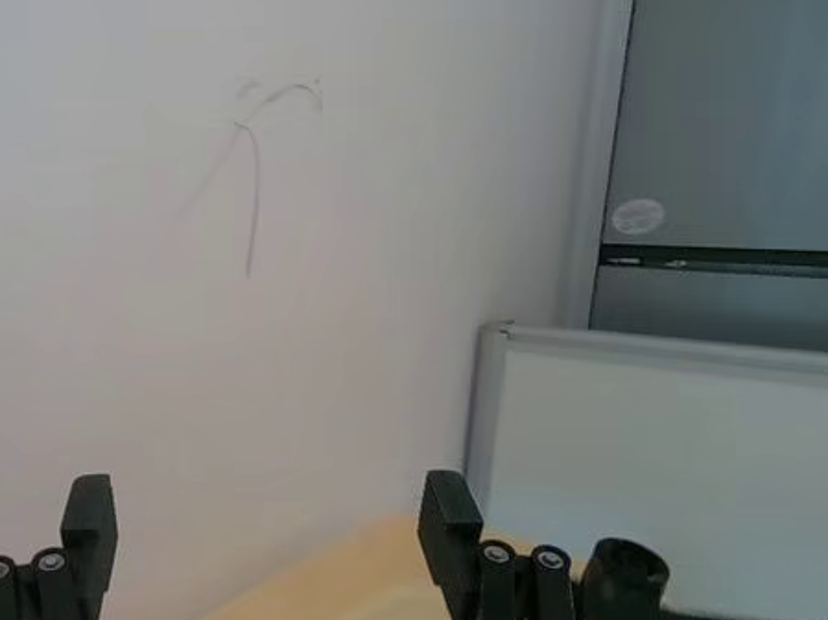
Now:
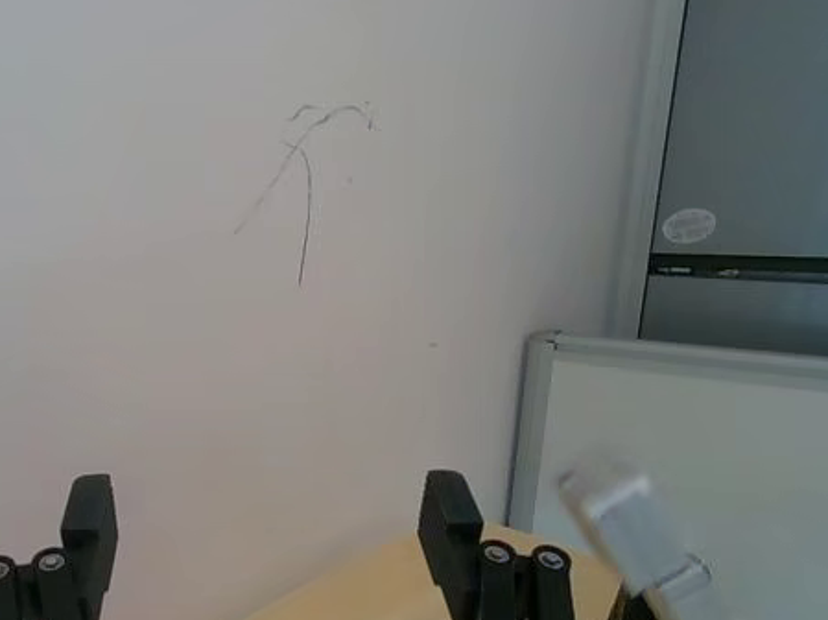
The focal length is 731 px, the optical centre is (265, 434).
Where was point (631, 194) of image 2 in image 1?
[581, 184]
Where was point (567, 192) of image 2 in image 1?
[518, 181]
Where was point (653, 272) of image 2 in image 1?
[603, 262]
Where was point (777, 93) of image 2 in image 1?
[721, 85]
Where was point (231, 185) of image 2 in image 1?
[174, 165]
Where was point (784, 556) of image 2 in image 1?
[732, 544]
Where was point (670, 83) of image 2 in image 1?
[618, 74]
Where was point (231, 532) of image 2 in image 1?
[179, 531]
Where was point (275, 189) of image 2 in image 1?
[222, 170]
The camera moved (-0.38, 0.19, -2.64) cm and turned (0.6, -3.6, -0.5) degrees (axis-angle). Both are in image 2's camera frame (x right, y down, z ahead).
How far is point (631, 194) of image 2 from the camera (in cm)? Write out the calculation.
Same point in image 1: (581, 184)
Lens distortion: small
Without the rotation = (581, 184) rotated by (-0.6, 3.6, 0.5) degrees = (638, 188)
Disparity in x = 638 − 631 = 7 px, too small to triangulate
Depth ≈ 105.2 cm
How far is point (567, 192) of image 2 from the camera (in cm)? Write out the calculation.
Same point in image 1: (518, 181)
Lens distortion: small
Without the rotation = (518, 181) rotated by (-0.6, 3.6, 0.5) degrees = (572, 186)
Disparity in y = 186 − 192 = -6 px, too small to triangulate
Depth ≈ 92.1 cm
